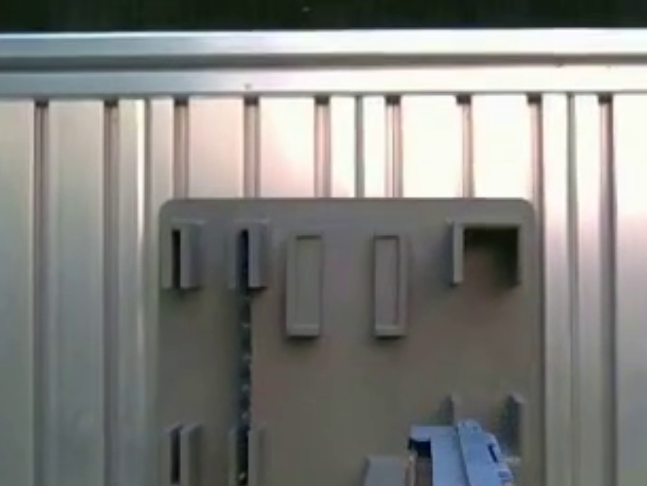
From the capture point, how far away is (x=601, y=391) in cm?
45.0

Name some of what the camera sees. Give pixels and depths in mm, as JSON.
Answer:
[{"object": "grey fixture plate", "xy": [336, 395], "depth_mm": 455}]

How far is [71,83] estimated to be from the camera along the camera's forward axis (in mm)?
489

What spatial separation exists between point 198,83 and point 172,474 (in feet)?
0.70

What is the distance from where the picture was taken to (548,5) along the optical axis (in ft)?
4.17

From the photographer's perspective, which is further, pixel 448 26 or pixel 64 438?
pixel 448 26

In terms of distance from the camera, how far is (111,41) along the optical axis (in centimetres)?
48.7

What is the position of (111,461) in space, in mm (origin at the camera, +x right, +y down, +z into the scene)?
(-116, 121, 476)

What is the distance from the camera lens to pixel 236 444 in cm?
44.4

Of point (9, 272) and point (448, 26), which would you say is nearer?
point (9, 272)

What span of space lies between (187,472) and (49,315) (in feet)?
0.39

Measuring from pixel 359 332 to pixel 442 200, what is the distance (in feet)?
0.28

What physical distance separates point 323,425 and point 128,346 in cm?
11.7

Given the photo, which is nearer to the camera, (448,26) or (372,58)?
(372,58)

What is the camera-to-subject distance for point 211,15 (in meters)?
1.34

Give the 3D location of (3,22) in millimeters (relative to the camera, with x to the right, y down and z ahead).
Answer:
(-495, -343, 1380)

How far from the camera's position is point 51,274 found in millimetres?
485

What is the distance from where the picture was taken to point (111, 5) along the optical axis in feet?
4.46
